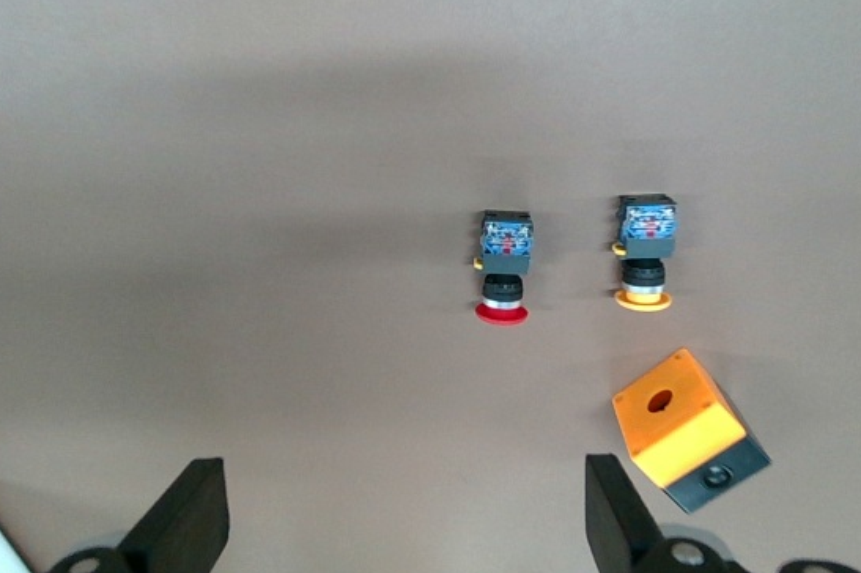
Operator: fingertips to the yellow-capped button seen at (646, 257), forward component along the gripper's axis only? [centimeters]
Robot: About 25.1 cm
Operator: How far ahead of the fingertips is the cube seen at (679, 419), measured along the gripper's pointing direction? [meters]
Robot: About 0.236 m
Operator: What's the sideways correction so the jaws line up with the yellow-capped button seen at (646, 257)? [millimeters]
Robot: Right: 149 mm
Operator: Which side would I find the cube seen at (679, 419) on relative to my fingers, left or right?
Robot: Right
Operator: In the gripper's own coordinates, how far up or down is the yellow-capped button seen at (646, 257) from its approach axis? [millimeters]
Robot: Up: 22 mm
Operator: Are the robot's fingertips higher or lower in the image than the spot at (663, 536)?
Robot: Higher
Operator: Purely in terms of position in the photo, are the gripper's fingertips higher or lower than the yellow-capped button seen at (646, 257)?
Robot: Lower
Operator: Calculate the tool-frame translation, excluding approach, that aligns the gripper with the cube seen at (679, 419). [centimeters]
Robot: Right: 17.1 cm and down: 8.6 cm
